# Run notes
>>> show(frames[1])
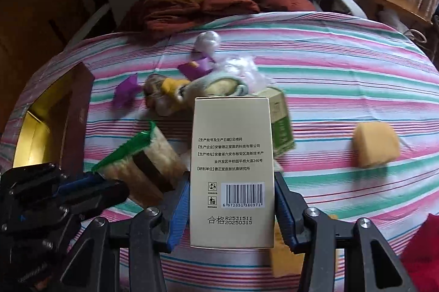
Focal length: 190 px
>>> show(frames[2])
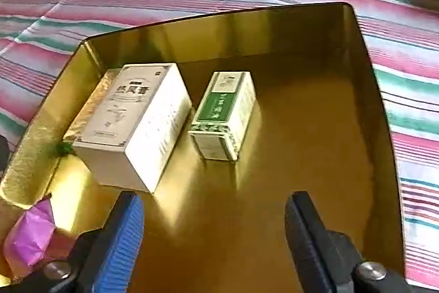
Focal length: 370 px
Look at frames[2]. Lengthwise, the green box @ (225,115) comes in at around 76 millimeters.
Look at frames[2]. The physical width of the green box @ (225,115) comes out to 42 millimeters.
